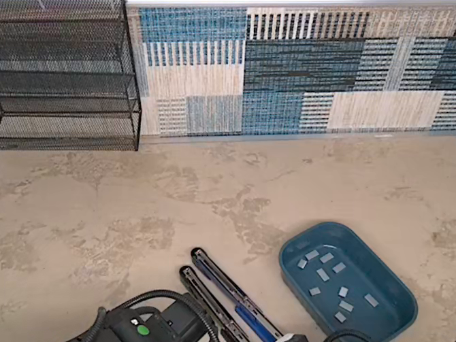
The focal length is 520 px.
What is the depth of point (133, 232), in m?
1.074
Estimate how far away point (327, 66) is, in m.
1.134
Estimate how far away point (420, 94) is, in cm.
118.8
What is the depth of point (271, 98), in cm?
119.6
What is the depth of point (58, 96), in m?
1.167
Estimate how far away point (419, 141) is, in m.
1.248
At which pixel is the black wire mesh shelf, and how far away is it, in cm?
(35, 73), 112.3 cm
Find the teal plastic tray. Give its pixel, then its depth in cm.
(342, 279), 99.3 cm
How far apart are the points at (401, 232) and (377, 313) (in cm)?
19.8
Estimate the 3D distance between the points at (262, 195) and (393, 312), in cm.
35.8
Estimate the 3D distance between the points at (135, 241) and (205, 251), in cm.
15.2
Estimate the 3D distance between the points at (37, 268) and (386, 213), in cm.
73.2
